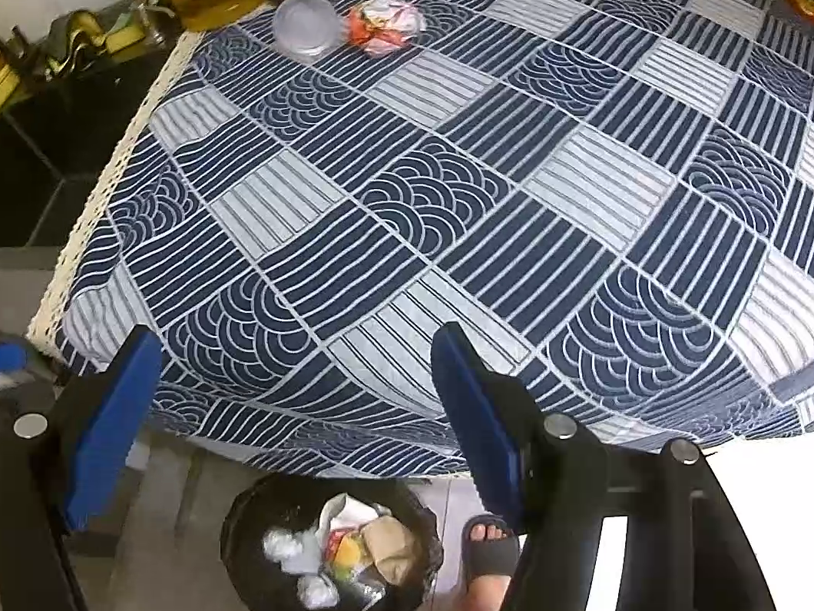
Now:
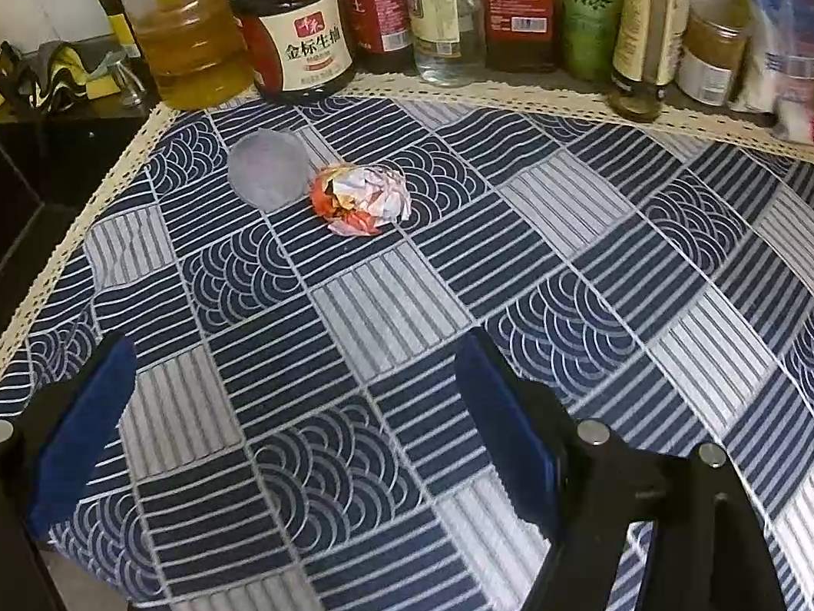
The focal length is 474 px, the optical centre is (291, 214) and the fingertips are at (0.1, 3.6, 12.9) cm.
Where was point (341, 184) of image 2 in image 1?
[370, 10]
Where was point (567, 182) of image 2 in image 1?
[533, 1]
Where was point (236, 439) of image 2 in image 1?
[340, 195]
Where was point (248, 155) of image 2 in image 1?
[283, 27]
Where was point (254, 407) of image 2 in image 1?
[345, 172]
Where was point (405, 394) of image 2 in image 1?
[465, 128]
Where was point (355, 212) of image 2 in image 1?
[386, 30]
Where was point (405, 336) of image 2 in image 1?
[450, 97]
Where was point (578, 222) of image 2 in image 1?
[549, 19]
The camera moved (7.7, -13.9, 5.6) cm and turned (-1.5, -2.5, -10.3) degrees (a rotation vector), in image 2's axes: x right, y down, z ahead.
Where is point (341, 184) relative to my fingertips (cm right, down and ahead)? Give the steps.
Match in image 1: (370, 10)
Lens distortion: too large to triangulate
Estimated depth: about 28.6 cm
Right of the camera = (x - centre x) * depth / focal length = (341 - 291) * 28.6 / 474 = 3.0 cm
Down from the camera = (y - centre y) * depth / focal length = (184 - 214) * 28.6 / 474 = -1.8 cm
Offset = (right, down, depth) - fingertips = (3.0, -1.8, 28.6) - (0.1, 3.6, 12.9) = (2.9, -5.4, 15.7) cm
Would closing now pinch that exact spot? no
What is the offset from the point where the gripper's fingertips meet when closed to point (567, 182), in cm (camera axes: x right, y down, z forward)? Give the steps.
Match in image 1: (533, 1)
Lens distortion: too large to triangulate
Estimated depth: about 29.3 cm
Right of the camera: about 19.4 cm
Down from the camera: about -2.3 cm
Offset = (right, down, depth) - fingertips = (19.4, -2.3, 29.3) - (0.1, 3.6, 12.9) = (19.3, -5.9, 16.4) cm
Would closing now pinch that exact spot? no
